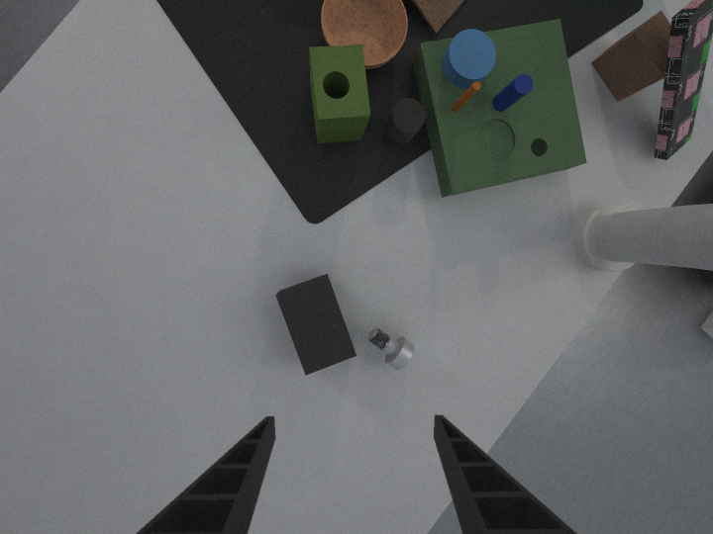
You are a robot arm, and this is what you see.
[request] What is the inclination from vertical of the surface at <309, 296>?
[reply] 90°
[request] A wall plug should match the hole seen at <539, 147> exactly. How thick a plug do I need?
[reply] 2.1 cm
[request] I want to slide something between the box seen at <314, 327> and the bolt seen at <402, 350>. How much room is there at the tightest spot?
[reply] 1.9 cm
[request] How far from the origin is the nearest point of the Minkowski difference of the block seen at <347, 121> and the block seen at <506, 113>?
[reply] 7.7 cm
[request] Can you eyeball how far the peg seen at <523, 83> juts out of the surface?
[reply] 4.5 cm
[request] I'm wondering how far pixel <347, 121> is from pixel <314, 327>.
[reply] 22.0 cm
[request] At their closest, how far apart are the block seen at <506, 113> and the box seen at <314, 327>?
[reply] 17.3 cm
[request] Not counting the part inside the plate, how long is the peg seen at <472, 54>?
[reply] 2.1 cm
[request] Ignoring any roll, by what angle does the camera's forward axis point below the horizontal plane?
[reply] 83°
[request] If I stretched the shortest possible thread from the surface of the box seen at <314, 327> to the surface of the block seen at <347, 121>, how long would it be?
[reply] 15.7 cm
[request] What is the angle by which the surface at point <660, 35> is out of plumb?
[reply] 90°
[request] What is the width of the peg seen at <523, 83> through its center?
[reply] 2.1 cm
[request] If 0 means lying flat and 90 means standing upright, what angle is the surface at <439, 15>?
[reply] 20°
